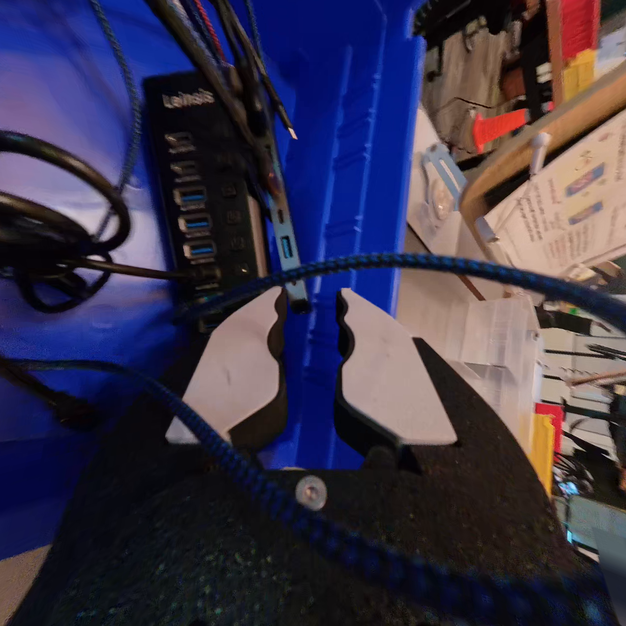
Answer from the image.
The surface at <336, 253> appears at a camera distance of 16cm.
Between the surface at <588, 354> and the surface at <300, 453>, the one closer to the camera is the surface at <300, 453>.
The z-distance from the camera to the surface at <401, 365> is 8cm.
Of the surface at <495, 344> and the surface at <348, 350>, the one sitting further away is the surface at <495, 344>.
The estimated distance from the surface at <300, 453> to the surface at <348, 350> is 9cm.
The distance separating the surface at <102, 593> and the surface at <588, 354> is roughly 486cm.
